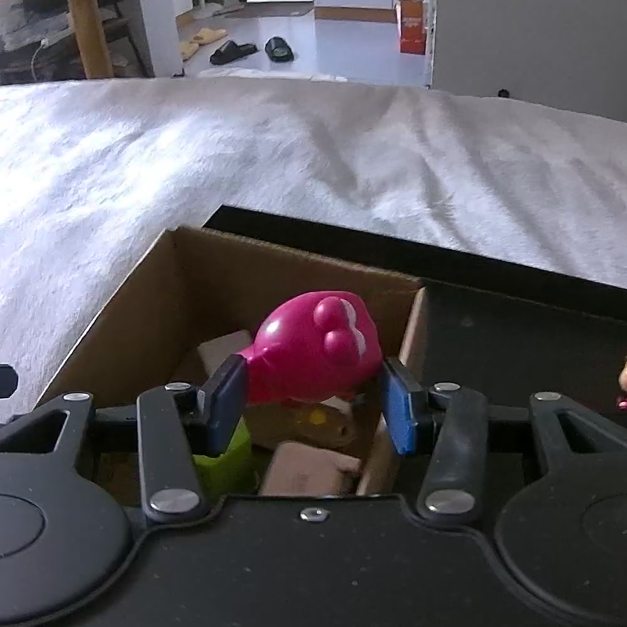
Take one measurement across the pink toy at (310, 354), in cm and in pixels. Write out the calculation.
Actual span ≈ 3.1 cm
Opposite edges: (299, 296), (320, 401)
Span in the image = √((320 − 299)² + (401 − 296)²) = 107 px
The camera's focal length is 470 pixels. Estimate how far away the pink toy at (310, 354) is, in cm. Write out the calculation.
Depth = focal length × actual span ÷ span in the image = 470 × 3.1 ÷ 107 = 13.6 cm
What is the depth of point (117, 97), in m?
0.736
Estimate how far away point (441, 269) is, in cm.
35.1
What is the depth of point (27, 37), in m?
1.350
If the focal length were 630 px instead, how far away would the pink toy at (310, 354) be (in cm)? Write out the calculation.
Depth = focal length × actual span ÷ span in the image = 630 × 3.1 ÷ 107 = 18.3 cm
